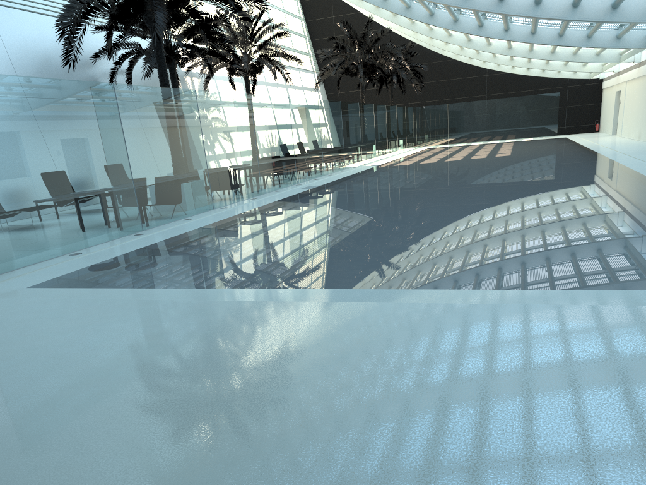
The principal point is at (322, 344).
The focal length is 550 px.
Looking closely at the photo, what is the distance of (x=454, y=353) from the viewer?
375 centimetres

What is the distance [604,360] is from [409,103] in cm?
4034

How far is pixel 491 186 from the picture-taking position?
1312 centimetres

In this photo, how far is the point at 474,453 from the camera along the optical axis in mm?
2605

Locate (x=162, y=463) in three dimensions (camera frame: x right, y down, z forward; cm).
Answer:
(-81, 60, 276)

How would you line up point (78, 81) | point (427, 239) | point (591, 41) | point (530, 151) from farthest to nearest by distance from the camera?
point (530, 151) > point (591, 41) > point (78, 81) > point (427, 239)

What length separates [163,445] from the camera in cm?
293

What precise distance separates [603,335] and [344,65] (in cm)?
2853

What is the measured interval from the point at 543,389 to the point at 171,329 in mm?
3069

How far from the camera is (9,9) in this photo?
16.0 m

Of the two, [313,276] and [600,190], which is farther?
[600,190]

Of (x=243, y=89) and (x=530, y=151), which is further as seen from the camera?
(x=243, y=89)

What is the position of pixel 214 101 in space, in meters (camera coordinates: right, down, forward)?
(-2.60, -5.80, 13.15)

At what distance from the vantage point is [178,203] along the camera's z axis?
11901 millimetres

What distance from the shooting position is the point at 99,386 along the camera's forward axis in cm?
374

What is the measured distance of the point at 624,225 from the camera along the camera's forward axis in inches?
296

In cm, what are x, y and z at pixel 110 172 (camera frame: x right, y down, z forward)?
(-383, -309, 988)

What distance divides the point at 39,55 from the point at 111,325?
52.3 ft

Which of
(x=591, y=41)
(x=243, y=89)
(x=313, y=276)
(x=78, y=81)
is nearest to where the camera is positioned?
(x=313, y=276)

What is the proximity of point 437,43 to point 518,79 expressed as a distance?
825cm

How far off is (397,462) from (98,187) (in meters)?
8.88

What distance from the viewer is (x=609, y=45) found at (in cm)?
1952
